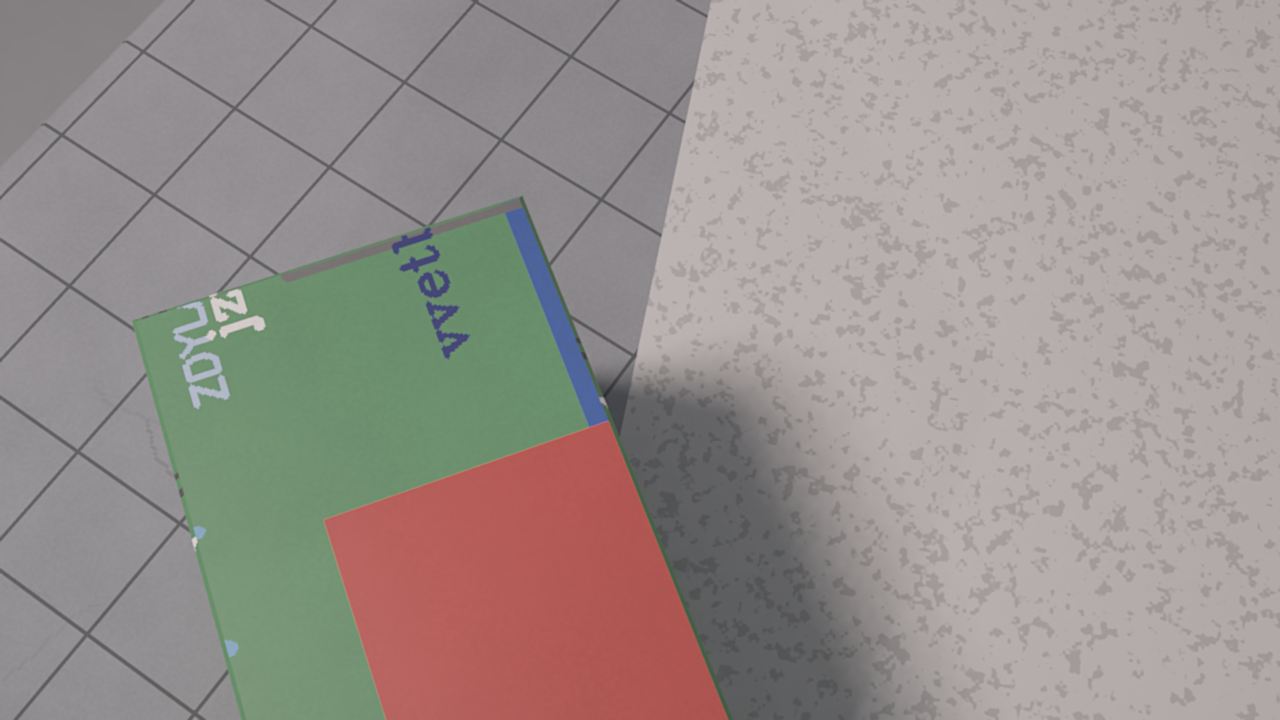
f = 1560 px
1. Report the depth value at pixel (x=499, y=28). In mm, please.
367
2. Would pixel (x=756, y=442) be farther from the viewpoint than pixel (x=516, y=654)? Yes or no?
Yes.
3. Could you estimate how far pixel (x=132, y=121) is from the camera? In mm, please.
356
